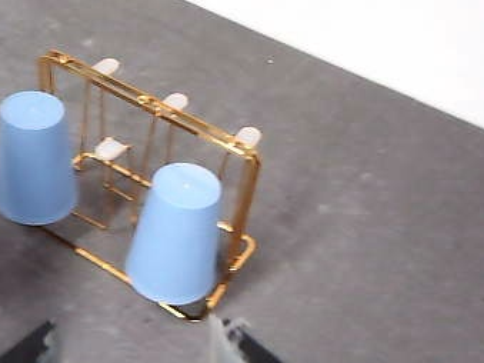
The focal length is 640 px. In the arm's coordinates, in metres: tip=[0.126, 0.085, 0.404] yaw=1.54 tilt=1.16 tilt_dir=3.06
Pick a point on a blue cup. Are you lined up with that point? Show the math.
Blue cup: pixel (33, 193)
Spot straight below the gripper: below the image
Error right in the image: about -0.066 m
Error up in the image: about 0.334 m
Image right, in the arm's axes = (cos(yaw), sin(yaw)) = (cos(1.54), sin(1.54)) = (0.031, 1.000)
Image up, in the arm's axes = (-sin(yaw), cos(yaw)) = (-1.000, 0.031)
Move = error right * image right + error up * image up = -0.066 * (0.031, 1.000) + 0.334 * (-1.000, 0.031) = (-0.336, -0.056) m
Target = tip + move = (0.126, 0.085) + (-0.336, -0.056) = (-0.210, 0.029) m
Length of the move = sqrt((-0.336)^2 + (-0.056)^2) = 0.341 m
Lined up (within 0.02 m)? 0.341 >= 0.02, so no
